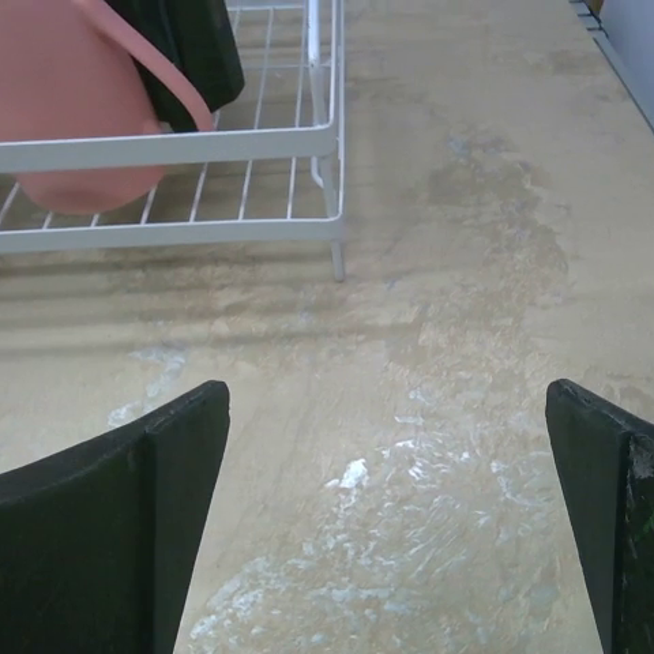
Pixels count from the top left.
In the gripper's forward direction, the gap from the tips to the pink cup at (48, 82) measures 16 cm.
Measured sideways from the fingers, the position of the pink cup at (48, 82) is 15 cm left.
Ignoring sideways offset, the black cup at (191, 47) is ahead of the fingertips along the gripper's pointing direction by 24 cm.
To center on the black cup at (191, 47), the arm must translate left.
